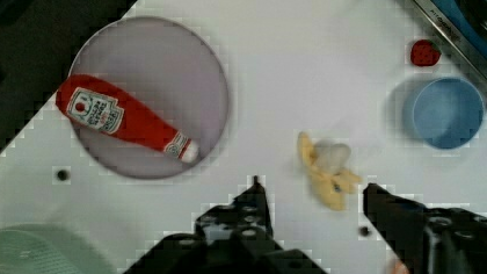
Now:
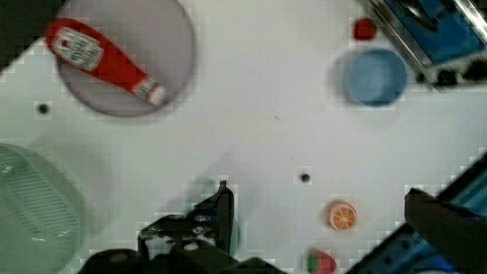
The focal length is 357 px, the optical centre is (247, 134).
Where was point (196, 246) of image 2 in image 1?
on the gripper
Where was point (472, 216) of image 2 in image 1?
on the gripper
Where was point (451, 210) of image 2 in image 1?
on the gripper
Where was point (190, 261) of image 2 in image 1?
on the gripper
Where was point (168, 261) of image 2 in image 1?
on the gripper
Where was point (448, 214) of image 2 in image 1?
on the gripper
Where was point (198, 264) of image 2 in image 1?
on the gripper
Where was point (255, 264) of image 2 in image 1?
on the gripper
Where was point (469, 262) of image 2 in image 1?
on the gripper
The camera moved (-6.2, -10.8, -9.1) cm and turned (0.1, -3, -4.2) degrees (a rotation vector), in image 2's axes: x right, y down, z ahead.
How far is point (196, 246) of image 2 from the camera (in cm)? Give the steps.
Match in image 1: it moves with the camera, so can't triangulate
Estimated depth ≈ 10.1 cm
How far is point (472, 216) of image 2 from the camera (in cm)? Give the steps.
Match in image 1: it moves with the camera, so can't triangulate
Estimated depth ≈ 12.9 cm
